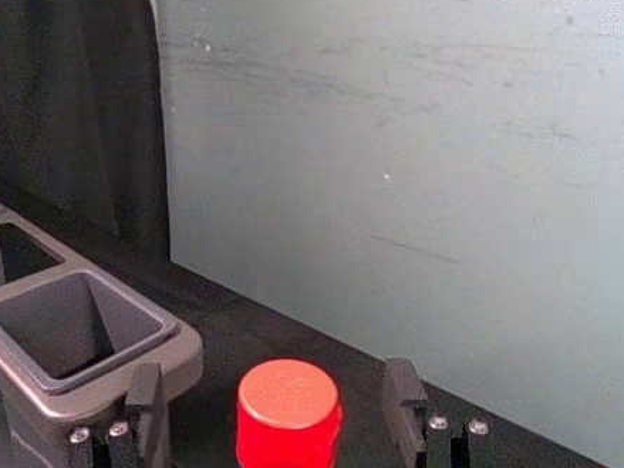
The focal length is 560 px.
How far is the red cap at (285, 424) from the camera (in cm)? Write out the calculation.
Real span ≈ 2.5 cm
Opposite edges: (238, 423), (339, 426)
Span in the image = √((339 − 238)² + (426 − 423)²) = 101 px
Depth = focal length × real span / span in the image = 560 × 2.5 / 101 = 13.9 cm
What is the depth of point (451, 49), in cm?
64.5
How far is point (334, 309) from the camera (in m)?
0.855
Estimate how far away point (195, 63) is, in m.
0.925
